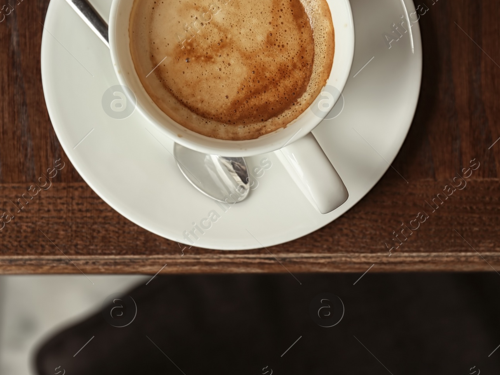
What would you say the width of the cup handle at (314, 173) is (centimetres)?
1.4
